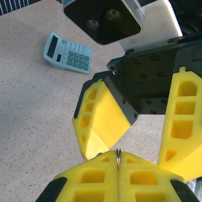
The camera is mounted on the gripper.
The true width of the grey-blue calculator near 68,52 is 5.8 inches.
From the lens, the grey-blue calculator near 68,52 is about 20.4 inches away.
